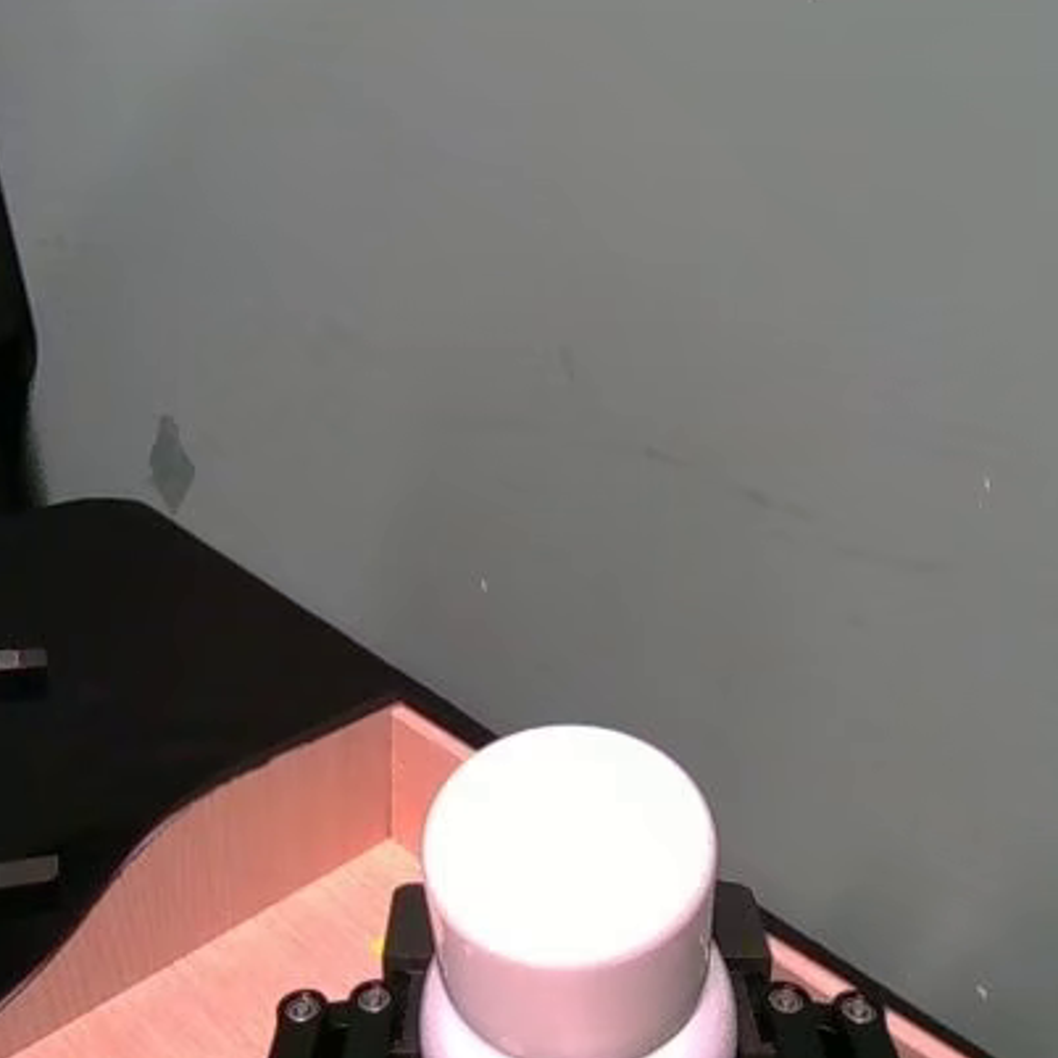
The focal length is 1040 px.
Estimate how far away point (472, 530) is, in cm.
54.2
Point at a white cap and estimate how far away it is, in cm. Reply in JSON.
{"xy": [569, 854], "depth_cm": 12.2}
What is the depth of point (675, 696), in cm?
47.4
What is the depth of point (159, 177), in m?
0.660
